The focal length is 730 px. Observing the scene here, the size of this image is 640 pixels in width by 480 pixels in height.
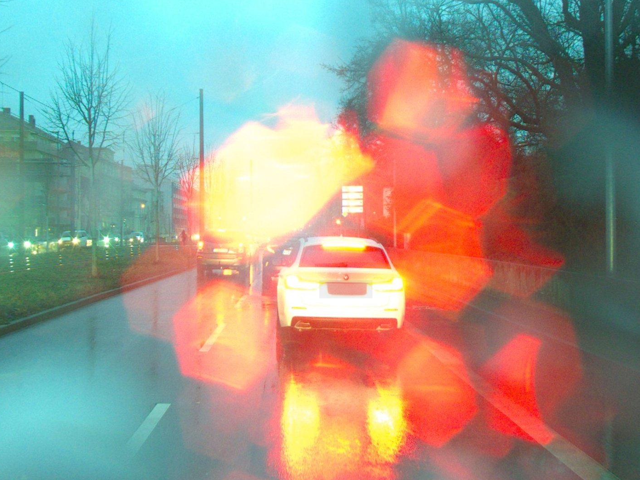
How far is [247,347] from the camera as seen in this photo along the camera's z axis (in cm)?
966

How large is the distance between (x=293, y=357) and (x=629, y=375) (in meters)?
4.06

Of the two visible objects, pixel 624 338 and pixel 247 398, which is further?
pixel 624 338

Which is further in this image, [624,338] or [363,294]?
[624,338]

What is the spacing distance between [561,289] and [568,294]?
478mm

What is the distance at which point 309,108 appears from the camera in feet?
204

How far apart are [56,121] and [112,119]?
5.53ft

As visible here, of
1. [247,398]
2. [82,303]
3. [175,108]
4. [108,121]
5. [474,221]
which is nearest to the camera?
[247,398]

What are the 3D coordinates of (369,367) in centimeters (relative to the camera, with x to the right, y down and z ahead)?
(64, 160, 967)

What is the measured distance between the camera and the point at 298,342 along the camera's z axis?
380 inches

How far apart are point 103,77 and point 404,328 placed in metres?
14.5

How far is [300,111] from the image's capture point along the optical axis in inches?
2456

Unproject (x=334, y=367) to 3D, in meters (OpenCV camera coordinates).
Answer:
(0.18, 1.59, 9.62)

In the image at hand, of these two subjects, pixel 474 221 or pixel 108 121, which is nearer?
pixel 108 121

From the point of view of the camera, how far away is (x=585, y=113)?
1732 centimetres

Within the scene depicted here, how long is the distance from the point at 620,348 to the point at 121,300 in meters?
10.7

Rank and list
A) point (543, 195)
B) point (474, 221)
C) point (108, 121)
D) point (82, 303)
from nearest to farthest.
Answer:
point (82, 303) → point (543, 195) → point (108, 121) → point (474, 221)

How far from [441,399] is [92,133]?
14.9 meters

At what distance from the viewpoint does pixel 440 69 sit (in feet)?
75.5

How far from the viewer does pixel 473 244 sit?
25.4m

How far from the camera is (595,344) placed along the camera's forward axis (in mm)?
9975

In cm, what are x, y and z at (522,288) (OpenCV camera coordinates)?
(431, 98, 1573)

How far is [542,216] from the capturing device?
18.3m
